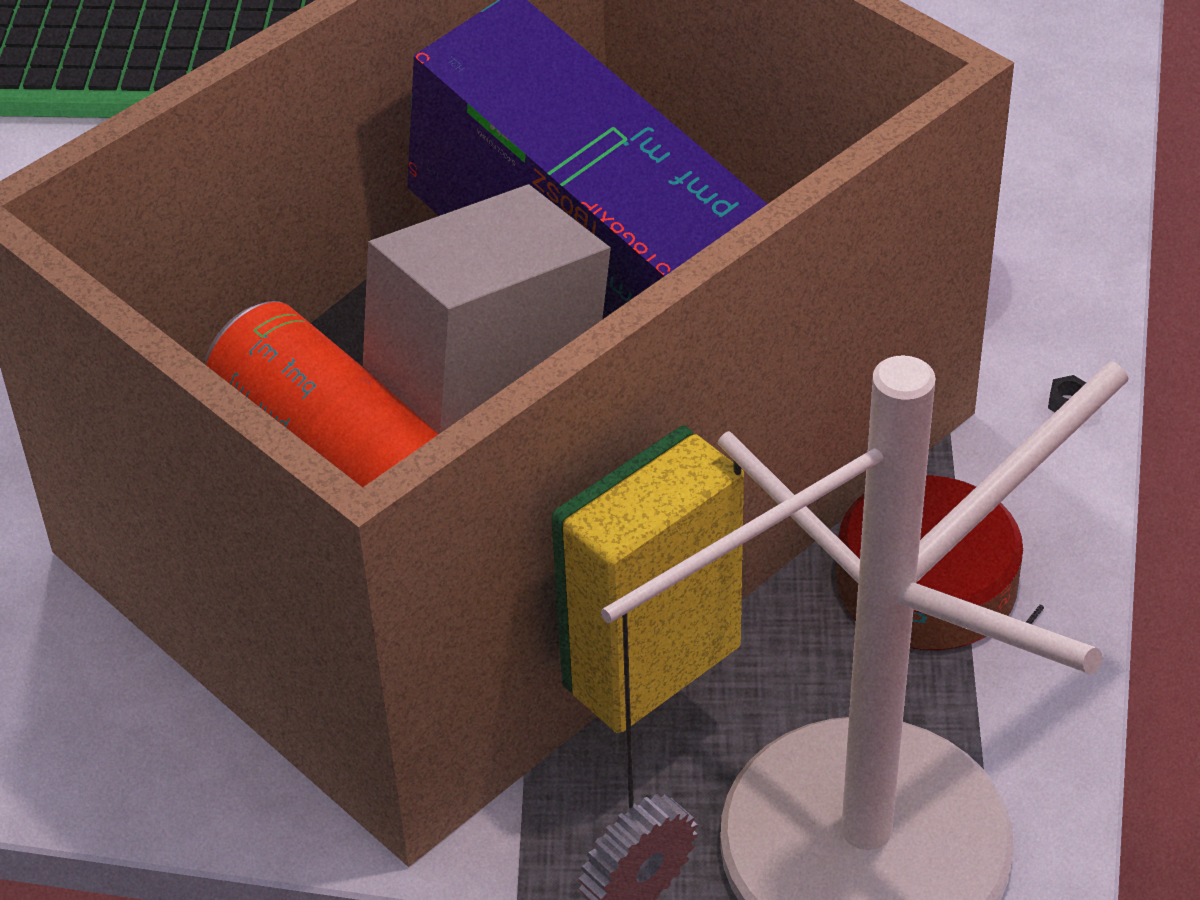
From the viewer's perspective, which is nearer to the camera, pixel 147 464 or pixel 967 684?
pixel 147 464

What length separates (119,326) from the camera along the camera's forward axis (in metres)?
1.005

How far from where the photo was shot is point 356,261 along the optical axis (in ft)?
4.095

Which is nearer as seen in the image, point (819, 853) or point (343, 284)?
point (819, 853)

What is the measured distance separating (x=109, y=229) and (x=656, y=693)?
0.317 meters

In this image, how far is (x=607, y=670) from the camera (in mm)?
1030

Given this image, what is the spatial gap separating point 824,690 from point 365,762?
0.725 ft

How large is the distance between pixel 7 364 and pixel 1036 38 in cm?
66.2

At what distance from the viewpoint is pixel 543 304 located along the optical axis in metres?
1.050

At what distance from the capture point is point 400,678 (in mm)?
1002

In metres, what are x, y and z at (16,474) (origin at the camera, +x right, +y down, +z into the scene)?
(-0.291, 0.012, 1.256)

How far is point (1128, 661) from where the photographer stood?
1156 mm

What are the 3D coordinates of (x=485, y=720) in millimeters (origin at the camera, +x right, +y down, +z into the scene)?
(-49, 115, 1069)

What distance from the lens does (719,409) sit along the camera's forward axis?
3.529ft

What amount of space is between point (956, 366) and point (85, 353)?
426 millimetres

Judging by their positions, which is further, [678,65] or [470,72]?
[678,65]

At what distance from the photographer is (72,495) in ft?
3.770

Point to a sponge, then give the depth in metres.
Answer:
(634, 548), 0.983 metres
